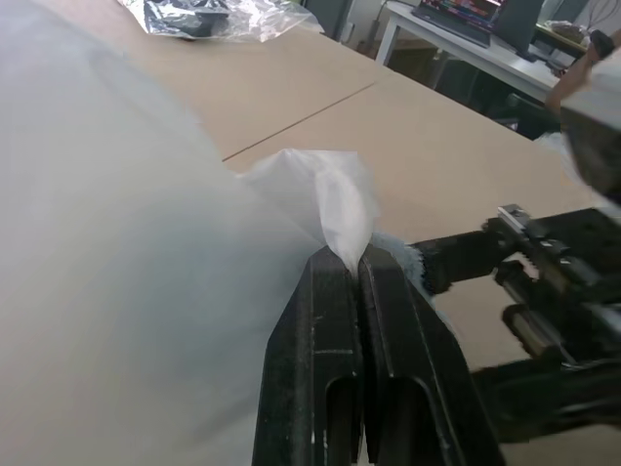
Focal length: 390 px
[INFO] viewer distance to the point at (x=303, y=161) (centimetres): 10.2
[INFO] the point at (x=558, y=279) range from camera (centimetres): 12.4
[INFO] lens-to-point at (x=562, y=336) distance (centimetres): 12.0
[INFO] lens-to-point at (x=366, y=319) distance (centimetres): 6.6
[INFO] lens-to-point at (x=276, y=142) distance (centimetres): 32.0
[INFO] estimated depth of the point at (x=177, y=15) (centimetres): 42.1
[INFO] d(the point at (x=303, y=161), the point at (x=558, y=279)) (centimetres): 9.3
